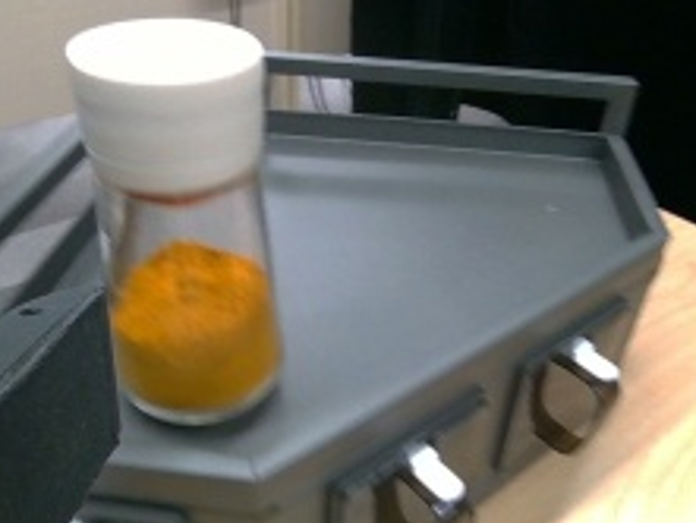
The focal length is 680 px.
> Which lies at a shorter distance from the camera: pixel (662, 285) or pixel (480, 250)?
pixel (480, 250)
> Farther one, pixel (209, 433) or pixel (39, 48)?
pixel (39, 48)
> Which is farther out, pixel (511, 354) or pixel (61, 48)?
pixel (61, 48)
